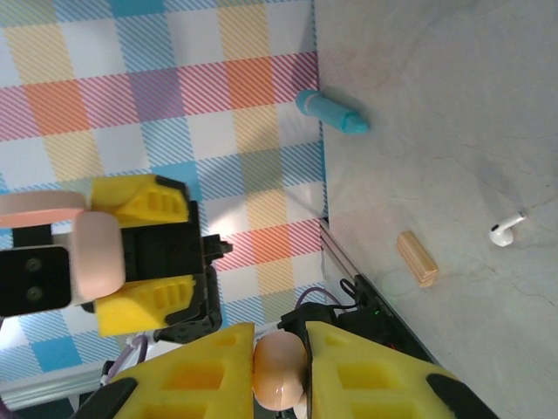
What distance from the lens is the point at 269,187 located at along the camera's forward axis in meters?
0.736

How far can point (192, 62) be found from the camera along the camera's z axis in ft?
2.047

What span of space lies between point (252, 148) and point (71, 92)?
1.115ft

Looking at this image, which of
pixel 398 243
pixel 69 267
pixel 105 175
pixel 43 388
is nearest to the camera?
pixel 69 267

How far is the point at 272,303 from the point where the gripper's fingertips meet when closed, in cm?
77.0

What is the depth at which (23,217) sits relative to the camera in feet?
0.510

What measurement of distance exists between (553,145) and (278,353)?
23.0 cm

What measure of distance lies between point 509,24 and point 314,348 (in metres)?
0.263

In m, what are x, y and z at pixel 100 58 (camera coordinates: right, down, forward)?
(-0.305, -0.267, 0.594)

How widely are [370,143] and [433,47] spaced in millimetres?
170

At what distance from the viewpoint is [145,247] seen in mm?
227

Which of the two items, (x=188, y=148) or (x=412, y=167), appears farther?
(x=188, y=148)

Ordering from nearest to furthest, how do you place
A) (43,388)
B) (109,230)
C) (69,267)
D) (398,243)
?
(109,230) < (69,267) < (398,243) < (43,388)

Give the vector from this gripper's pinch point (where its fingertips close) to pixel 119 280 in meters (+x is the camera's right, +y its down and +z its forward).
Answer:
(-0.070, -0.004, 0.059)

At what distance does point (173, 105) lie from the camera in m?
0.643

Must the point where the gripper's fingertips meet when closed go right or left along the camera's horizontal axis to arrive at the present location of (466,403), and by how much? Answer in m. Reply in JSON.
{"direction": "right", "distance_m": 0.029}

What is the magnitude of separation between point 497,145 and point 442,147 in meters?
0.064

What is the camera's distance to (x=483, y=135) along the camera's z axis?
266 millimetres

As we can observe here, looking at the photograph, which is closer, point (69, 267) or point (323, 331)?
point (323, 331)

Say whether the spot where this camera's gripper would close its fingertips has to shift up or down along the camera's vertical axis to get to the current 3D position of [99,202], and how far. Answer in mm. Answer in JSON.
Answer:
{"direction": "up", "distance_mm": 39}

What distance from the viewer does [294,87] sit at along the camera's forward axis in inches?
26.57

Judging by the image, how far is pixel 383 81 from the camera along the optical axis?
0.401m

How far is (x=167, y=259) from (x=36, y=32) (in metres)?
0.573

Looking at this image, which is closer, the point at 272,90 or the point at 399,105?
the point at 399,105

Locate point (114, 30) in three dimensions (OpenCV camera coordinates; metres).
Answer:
(-0.276, -0.309, 0.584)

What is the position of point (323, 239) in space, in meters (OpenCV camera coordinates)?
(0.112, 0.066, 0.782)

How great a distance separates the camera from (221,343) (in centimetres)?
7.8
